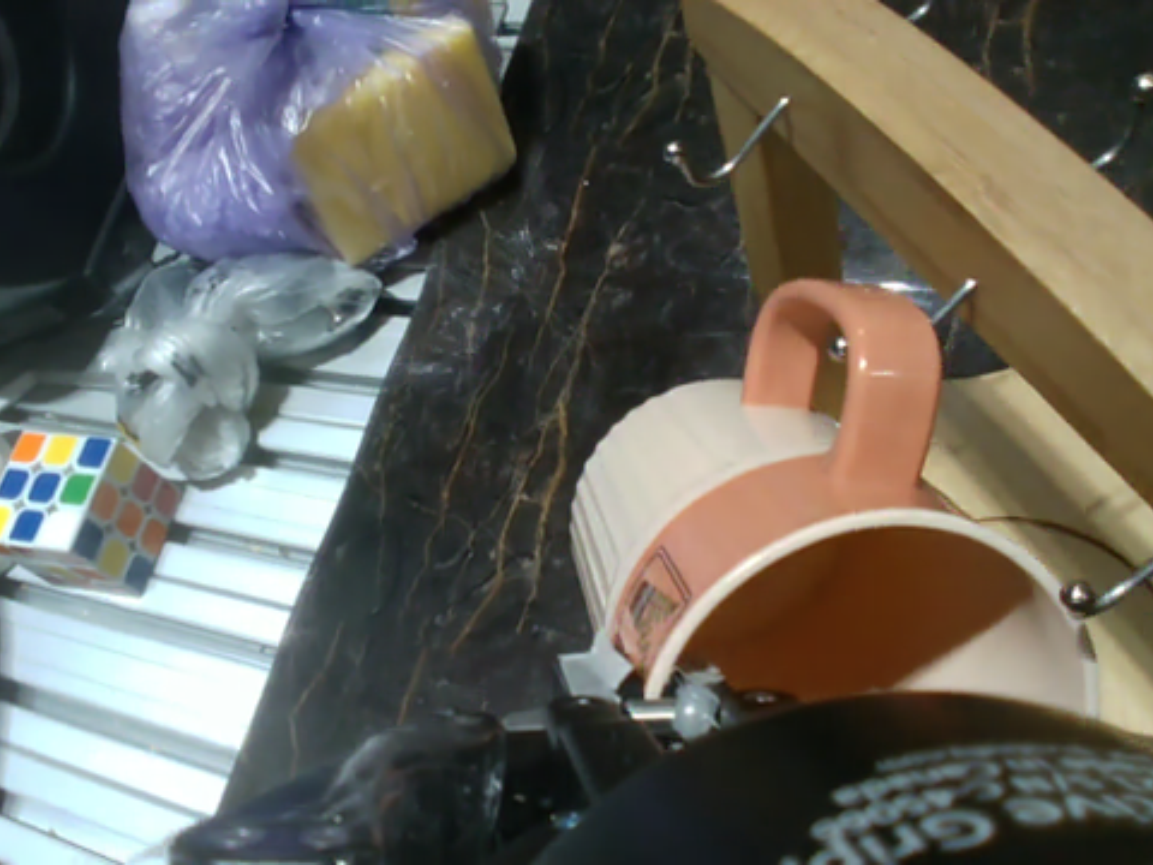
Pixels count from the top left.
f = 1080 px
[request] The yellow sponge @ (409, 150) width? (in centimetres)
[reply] 10.1 centimetres
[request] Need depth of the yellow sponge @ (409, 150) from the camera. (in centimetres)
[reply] 49.4 centimetres
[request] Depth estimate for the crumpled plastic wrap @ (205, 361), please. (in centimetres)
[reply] 48.6 centimetres
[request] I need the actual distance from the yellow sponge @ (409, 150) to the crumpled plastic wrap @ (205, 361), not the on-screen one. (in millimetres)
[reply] 133 millimetres
